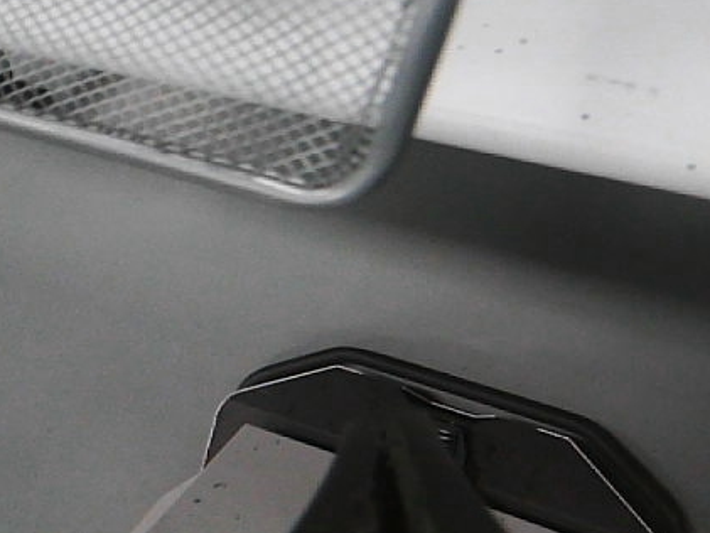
From the camera's point of view, which is nearer: pixel (452, 49) or pixel (505, 255)? pixel (452, 49)
which is nearer, pixel (41, 198) or pixel (618, 331) pixel (618, 331)
What depth does the camera see pixel (115, 329) at? 1.030 m
How much distance separates the camera from pixel (621, 263)? 0.871 m
What's the camera's distance to pixel (402, 353)? 0.930 m
How distant is pixel (41, 198) from pixel (115, 329)? 0.188 m
What's the length of the vector from pixel (505, 255) to pixel (452, 49)? 0.664 m
